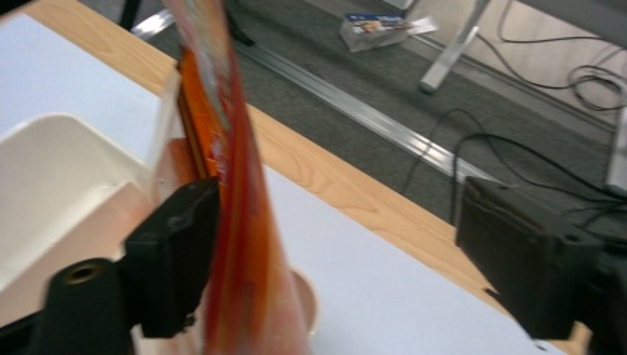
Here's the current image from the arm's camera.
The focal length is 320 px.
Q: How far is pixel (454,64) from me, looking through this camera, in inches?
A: 55.1
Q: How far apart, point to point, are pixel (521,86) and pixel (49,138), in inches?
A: 64.3
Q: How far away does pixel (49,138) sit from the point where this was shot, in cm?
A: 23.1
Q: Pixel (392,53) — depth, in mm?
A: 1389
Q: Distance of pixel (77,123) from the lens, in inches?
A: 8.9
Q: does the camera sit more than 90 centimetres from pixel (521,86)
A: yes
